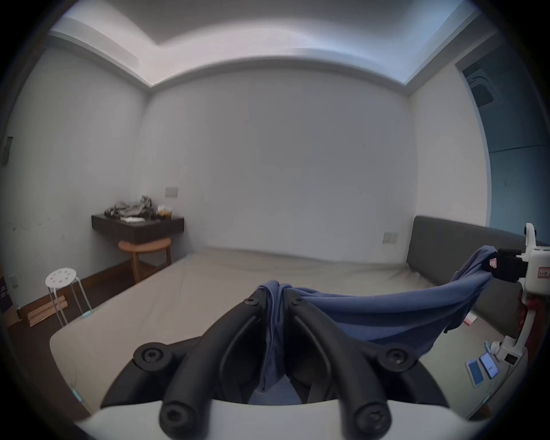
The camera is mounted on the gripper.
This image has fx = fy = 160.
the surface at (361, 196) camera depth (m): 1.29
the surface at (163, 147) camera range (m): 1.40
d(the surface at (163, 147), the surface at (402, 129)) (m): 2.54
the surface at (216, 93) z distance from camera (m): 1.29
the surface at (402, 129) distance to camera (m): 1.16
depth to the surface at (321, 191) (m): 1.33
